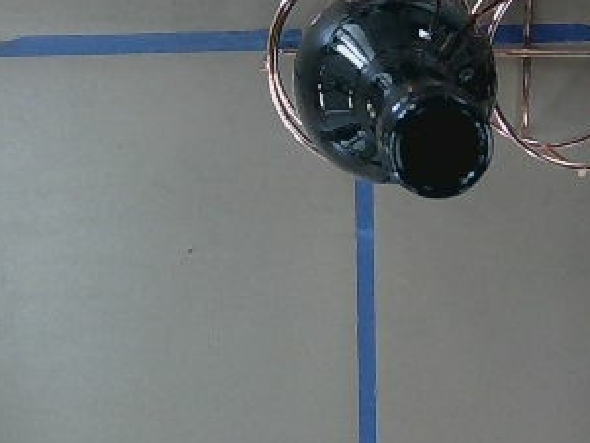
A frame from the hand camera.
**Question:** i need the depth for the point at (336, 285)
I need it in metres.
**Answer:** 0.49

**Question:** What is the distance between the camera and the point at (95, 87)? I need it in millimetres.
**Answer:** 471

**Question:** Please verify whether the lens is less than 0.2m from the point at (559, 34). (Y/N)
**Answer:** N.

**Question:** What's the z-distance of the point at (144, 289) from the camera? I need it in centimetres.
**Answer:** 49

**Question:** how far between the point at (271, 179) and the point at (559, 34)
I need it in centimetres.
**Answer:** 17

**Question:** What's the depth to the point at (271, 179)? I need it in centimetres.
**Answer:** 48

